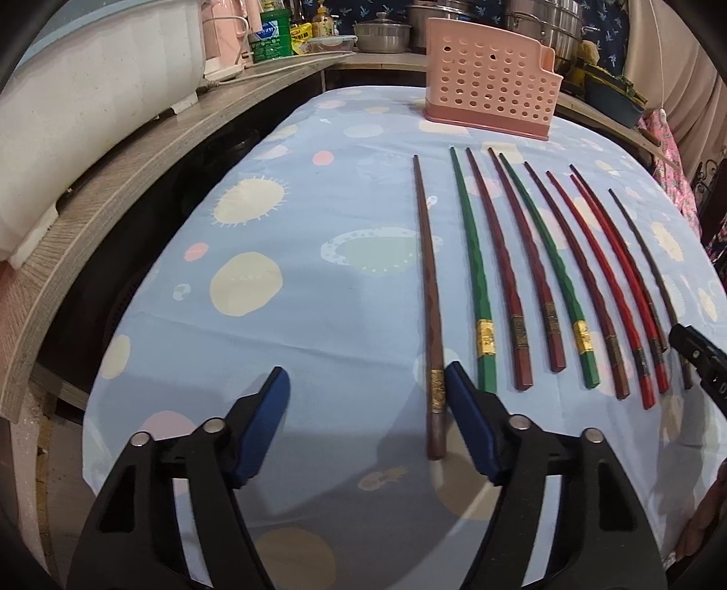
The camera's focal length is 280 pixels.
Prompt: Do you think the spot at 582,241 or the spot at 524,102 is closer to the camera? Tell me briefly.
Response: The nearer one is the spot at 582,241.

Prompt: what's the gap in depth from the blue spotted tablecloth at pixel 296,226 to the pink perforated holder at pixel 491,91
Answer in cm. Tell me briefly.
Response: 6.9 cm behind.

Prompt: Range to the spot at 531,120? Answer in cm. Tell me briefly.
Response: About 27.5 cm from the camera.

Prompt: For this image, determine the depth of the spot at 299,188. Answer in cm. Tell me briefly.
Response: I'd estimate 21.3 cm.

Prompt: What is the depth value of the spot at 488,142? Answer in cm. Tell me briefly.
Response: 25.7 cm from the camera.

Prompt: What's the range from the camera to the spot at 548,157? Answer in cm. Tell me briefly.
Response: Approximately 25.2 cm.

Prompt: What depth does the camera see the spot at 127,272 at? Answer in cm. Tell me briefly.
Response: 40.6 cm from the camera.

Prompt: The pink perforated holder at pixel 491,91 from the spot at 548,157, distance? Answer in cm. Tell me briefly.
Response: approx 10.9 cm

